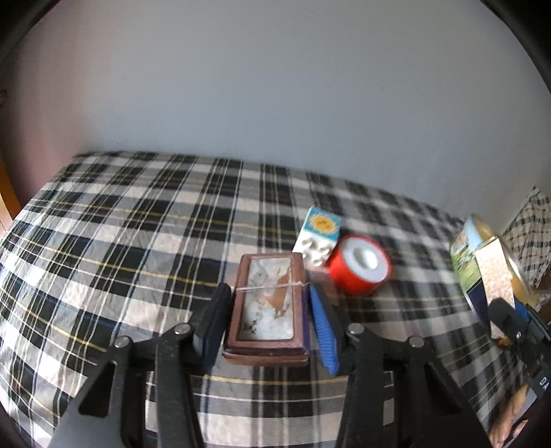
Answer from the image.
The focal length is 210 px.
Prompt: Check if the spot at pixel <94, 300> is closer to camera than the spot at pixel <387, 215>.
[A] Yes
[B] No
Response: [A] Yes

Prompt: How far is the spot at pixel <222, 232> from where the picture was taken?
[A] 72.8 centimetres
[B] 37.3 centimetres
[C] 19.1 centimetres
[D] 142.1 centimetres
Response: [C] 19.1 centimetres

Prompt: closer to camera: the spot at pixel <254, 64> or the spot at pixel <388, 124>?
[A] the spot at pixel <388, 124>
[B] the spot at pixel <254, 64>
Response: [B] the spot at pixel <254, 64>

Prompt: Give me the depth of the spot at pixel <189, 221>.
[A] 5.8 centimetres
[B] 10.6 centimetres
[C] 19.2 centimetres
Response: [C] 19.2 centimetres

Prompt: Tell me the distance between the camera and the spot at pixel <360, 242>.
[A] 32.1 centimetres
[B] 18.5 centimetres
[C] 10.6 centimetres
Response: [B] 18.5 centimetres

